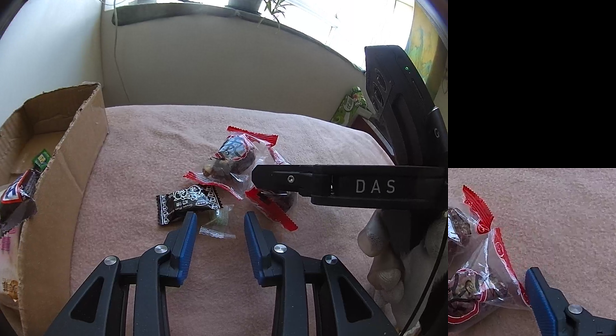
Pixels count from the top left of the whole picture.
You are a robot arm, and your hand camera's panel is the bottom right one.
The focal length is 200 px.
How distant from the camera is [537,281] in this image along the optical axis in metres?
0.103

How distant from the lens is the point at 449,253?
0.115 meters

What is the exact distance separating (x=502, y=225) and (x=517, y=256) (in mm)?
27

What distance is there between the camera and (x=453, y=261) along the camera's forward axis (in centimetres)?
11.8

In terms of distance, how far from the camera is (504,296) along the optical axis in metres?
0.106

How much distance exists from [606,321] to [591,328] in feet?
0.049

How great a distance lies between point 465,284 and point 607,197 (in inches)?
4.50

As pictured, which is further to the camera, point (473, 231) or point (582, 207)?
point (582, 207)

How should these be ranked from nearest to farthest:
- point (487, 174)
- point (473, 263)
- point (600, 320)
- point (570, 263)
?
1. point (600, 320)
2. point (473, 263)
3. point (570, 263)
4. point (487, 174)

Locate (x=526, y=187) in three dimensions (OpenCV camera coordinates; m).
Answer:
(-0.003, -0.050, 0.151)

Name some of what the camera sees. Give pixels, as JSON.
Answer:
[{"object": "red-and-clear date packet", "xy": [467, 299]}]

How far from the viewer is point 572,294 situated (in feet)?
0.398

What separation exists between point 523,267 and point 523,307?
29 mm

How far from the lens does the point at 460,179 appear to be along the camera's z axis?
16.6 cm

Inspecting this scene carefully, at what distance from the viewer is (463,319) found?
99mm

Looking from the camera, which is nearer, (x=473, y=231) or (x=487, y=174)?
(x=473, y=231)

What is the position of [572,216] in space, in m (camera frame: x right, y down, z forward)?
(0.029, -0.024, 0.137)

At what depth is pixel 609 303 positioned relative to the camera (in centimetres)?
11.5
